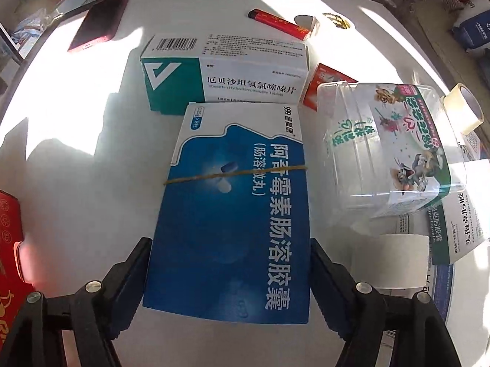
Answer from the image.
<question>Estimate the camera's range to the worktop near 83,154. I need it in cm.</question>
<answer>15.6</answer>
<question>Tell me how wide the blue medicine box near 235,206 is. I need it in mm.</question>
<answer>71</answer>
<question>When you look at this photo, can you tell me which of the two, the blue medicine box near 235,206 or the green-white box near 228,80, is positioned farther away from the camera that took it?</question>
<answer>green-white box</answer>
